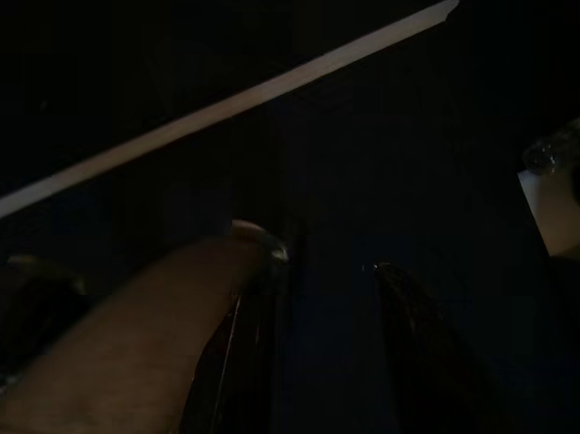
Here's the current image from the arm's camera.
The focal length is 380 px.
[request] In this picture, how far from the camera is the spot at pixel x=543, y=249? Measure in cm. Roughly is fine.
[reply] Approx. 61 cm.
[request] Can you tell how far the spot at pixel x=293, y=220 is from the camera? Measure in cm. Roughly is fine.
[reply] Approx. 66 cm.
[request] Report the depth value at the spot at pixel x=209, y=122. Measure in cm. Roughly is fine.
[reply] Approx. 68 cm.
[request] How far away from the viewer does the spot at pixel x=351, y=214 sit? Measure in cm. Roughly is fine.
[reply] Approx. 64 cm.
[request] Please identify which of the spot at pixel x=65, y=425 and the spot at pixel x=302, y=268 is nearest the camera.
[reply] The spot at pixel x=65, y=425.
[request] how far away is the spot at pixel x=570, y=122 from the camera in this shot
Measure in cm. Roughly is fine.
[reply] Approx. 60 cm.
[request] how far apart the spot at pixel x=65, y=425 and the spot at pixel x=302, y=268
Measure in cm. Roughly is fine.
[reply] Approx. 55 cm.
